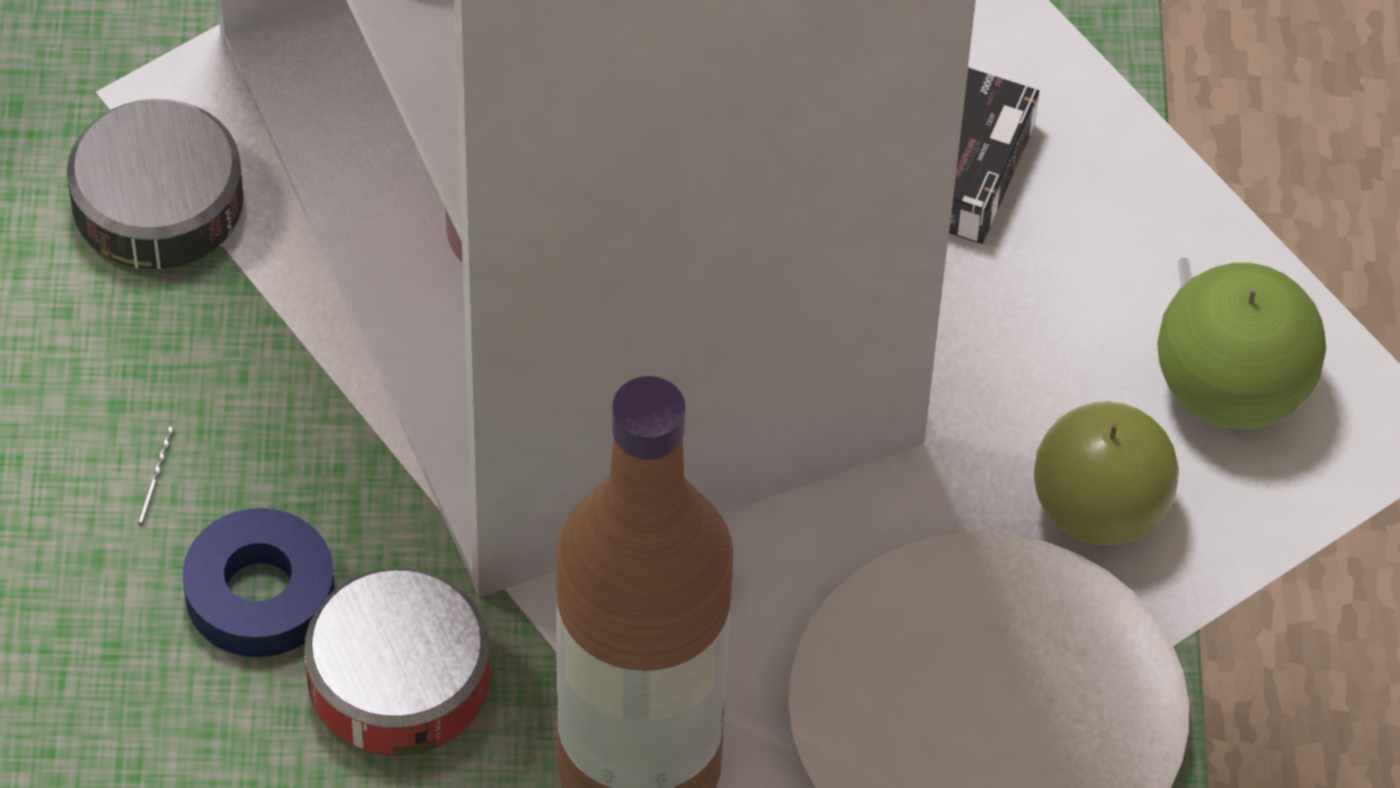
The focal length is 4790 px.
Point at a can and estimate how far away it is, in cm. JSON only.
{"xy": [397, 661], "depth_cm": 220.0}
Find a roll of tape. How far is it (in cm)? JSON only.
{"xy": [244, 549], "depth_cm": 225.3}
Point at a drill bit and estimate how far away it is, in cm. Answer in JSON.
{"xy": [154, 479], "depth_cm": 228.8}
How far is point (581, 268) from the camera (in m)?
2.07
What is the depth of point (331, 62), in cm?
242.0
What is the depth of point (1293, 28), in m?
3.59
